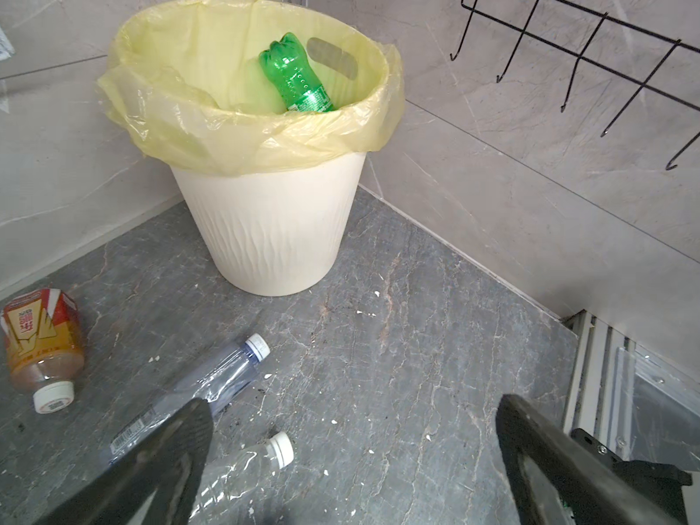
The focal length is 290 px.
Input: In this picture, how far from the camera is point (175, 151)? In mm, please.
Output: Maybe 247 mm.
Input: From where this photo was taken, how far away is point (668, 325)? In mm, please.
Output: The depth is 477 mm.
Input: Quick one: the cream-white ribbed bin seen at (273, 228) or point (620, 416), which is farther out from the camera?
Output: Farther: point (620, 416)
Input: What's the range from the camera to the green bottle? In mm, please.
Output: Maybe 391 mm.
